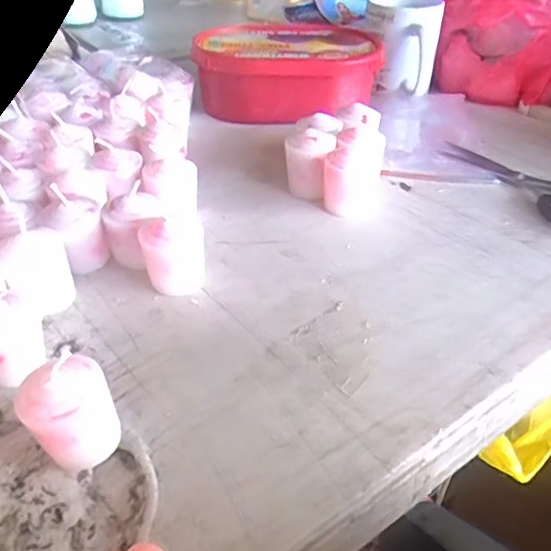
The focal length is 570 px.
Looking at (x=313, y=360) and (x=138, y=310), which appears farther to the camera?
(x=138, y=310)

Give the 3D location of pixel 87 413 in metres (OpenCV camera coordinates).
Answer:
(-0.085, 0.063, 0.257)

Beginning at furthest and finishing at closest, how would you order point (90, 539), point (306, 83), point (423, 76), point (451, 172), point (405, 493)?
point (423, 76) → point (306, 83) → point (451, 172) → point (405, 493) → point (90, 539)

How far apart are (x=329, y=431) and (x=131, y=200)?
0.645 feet

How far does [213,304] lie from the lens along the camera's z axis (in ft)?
1.172

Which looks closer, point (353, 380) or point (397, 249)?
point (353, 380)

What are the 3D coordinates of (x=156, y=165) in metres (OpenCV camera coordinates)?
(-0.085, -0.079, 0.406)

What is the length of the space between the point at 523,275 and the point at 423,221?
0.084 meters

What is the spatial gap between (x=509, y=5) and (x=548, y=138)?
0.500ft

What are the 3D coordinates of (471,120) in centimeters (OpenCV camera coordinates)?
(19.8, -15.6, 57.2)

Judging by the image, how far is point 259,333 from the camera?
1.100 feet

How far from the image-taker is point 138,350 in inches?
12.86

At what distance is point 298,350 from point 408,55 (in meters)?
0.432

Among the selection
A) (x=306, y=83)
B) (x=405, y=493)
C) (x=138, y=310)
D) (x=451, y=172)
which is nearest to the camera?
(x=405, y=493)

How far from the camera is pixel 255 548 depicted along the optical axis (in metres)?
0.242

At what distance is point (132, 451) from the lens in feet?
0.908

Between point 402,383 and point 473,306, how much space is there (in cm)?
8.2

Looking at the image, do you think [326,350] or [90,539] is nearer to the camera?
[90,539]

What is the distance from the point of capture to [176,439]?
0.919ft

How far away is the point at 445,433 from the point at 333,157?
21.9 centimetres

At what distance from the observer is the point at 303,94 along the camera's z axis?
0.584m

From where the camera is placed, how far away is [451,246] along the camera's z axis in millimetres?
403

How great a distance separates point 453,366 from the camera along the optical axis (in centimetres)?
31.7
